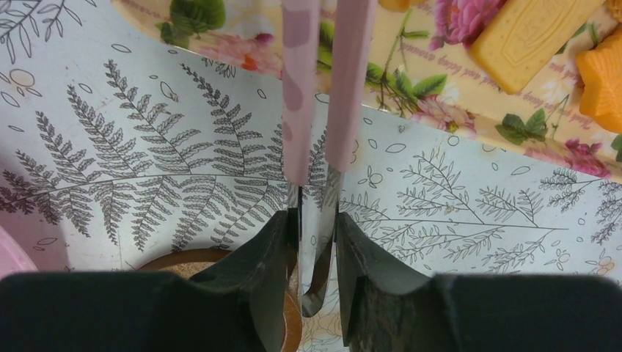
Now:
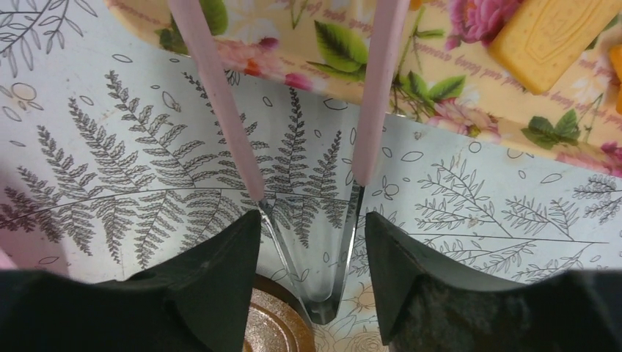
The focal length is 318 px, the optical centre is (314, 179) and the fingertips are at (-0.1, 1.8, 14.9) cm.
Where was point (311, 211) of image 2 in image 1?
[300, 197]
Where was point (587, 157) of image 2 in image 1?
[552, 152]
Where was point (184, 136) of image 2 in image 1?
[181, 125]
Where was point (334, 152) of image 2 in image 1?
[323, 142]
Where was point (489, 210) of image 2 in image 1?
[464, 198]
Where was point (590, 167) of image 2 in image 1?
[554, 161]
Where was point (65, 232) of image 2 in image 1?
[64, 214]
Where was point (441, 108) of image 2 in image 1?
[423, 105]
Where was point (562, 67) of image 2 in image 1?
[533, 69]
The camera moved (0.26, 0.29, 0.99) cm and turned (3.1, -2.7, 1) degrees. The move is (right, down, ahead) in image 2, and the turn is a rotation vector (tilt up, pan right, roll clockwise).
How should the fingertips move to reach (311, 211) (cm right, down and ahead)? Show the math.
In image 1: (300, 197)
Lens distortion: small
Corrected for the turn = (300, 197) rotated by (-3.1, 2.7, -1) degrees = (315, 214)
Shift in x = 315 - 311 = 4 px, too small to triangulate
Depth by eye ≈ 15.5 cm
Right of the camera = (x - centre x) * depth / focal length = (311 - 314) * 15.5 / 318 = -0.1 cm
Down from the camera = (y - centre y) * depth / focal length = (211 - 179) * 15.5 / 318 = 1.6 cm
Offset = (right, down, depth) - fingertips = (-0.1, 1.6, 15.5) - (-0.1, 1.8, 14.9) = (0.0, -0.2, 0.6) cm
Between the fingers? maybe
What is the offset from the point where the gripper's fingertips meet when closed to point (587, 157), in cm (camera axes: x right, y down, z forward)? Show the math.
In image 1: (552, 152)
Lens distortion: small
Corrected for the turn = (552, 152) rotated by (-3.1, 2.7, -1) degrees = (575, 164)
Shift in x = 575 - 587 = -12 px
Pixels from centre = 575 - 314 = 261 px
Depth = (focal length * move right - pixels from centre * move ahead) / shift = (318 * 0.26 - 261 * 0.99) / (-12) = (82.68 - 258.39) / (-12) = -175.71 / (-12) = 14.6 cm
Right of the camera ≈ 12.8 cm
Down from the camera ≈ -1.0 cm
Offset = (right, down, depth) - fingertips = (12.8, -1.0, 14.6) - (-0.1, 1.8, 14.9) = (12.9, -2.8, -0.3) cm
Between the fingers? no
